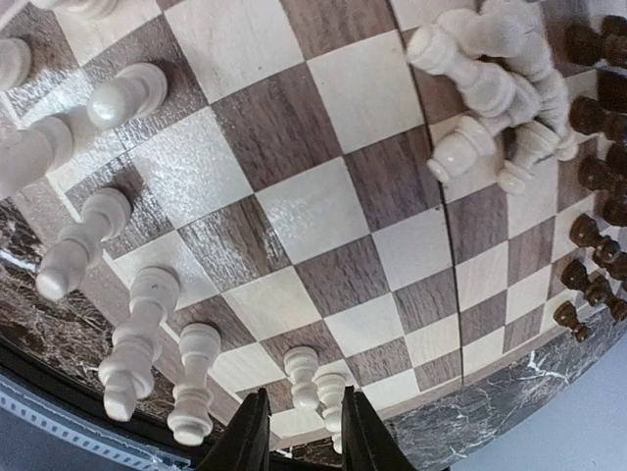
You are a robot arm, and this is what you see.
how far is it the board @ x=295, y=206 to the point at x=171, y=304
Options: 55 millimetres | 100 millimetres
55 millimetres
Please report the distance between the lens and the point at x=299, y=113.
Options: 192 millimetres | 92 millimetres
92 millimetres
Camera distance of the point at x=347, y=105?
Options: 23 millimetres | 46 millimetres | 185 millimetres | 92 millimetres
92 millimetres
Which one is less deep in the scene, the point at x=347, y=71 or the board @ x=295, y=206?
Options: the board @ x=295, y=206 | the point at x=347, y=71
the point at x=347, y=71
The point at x=344, y=247 closer than the point at x=117, y=365?
Options: Yes | No
No
how about the point at x=171, y=304, is it farther than 60 millimetres from the camera
Options: Yes | No
Yes
Give the depth of the point at x=400, y=340 relative to the camera.
Options: 247 millimetres | 149 millimetres | 407 millimetres | 90 millimetres
149 millimetres
